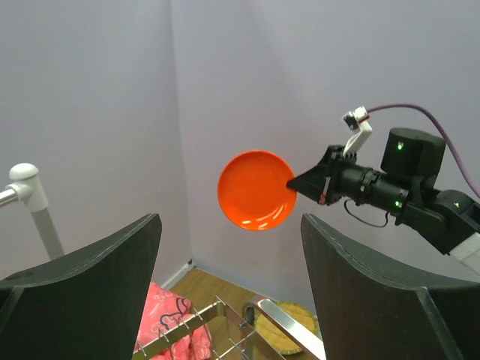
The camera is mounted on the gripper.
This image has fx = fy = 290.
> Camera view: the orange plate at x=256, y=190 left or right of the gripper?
Going by the photo, right.
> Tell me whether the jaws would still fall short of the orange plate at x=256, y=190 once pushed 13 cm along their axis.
yep
